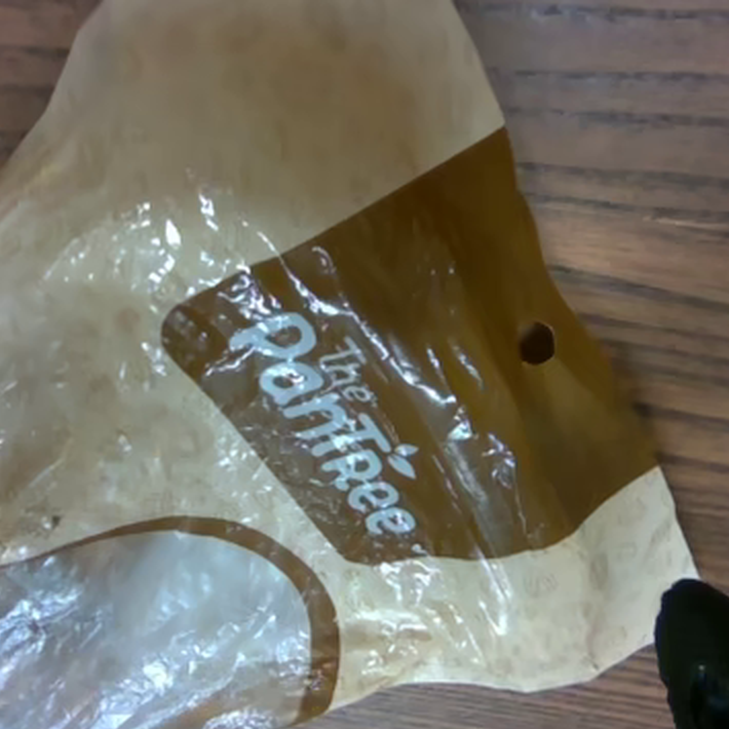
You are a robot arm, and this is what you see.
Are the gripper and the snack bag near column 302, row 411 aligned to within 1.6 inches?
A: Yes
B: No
A
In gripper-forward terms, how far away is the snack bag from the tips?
0.9 inches
